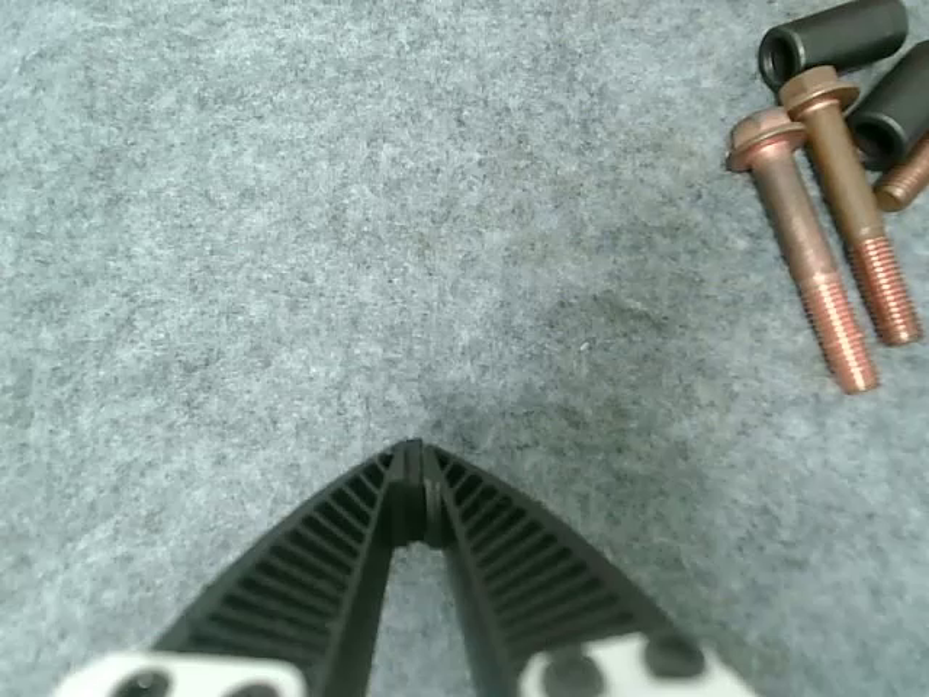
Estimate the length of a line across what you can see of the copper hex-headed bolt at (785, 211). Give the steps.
Physical span: about 7.0 cm
Endpoints: (757, 114), (834, 377)
Span in pixels = sqrt((834 - 757)^2 + (377 - 114)^2) = 274 px
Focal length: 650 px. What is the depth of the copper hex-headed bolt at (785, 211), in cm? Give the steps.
Depth = focal length * physical span / span in pixels = 650 * 7.0 / 274 = 16.6 cm
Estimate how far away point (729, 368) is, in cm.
16.6
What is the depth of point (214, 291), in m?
0.173
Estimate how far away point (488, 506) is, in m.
0.107
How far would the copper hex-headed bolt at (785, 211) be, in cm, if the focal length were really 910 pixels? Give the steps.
Depth = focal length * physical span / span in pixels = 910 * 7.0 / 274 = 23.2 cm
